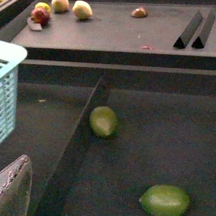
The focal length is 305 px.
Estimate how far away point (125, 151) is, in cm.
67.7
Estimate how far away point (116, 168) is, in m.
0.633
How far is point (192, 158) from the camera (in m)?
0.658
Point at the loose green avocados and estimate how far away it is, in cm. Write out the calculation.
Location: (165, 201)
Opposite edges: (139, 202), (190, 202)
Size in the image = 190 - 139 = 51 px
True size: about 8.8 cm
Depth = focal length * true size / size in the image = 305 * 8.8 / 51 = 52.6 cm
